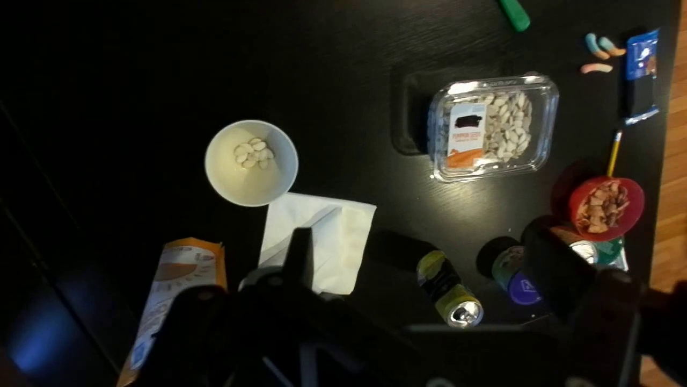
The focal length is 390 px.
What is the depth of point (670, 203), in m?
1.780
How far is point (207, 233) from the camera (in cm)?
59.3
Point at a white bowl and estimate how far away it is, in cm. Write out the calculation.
Position in the image: (253, 185)
Endpoints: (212, 186), (289, 138)
Apparent size = √((289 - 212)² + (186 - 138)²) = 91 px
Actual size ≈ 11.7 cm
Depth = focal length × actual size / apparent size = 390 × 11.7 / 91 = 50.1 cm
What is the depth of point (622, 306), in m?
0.097
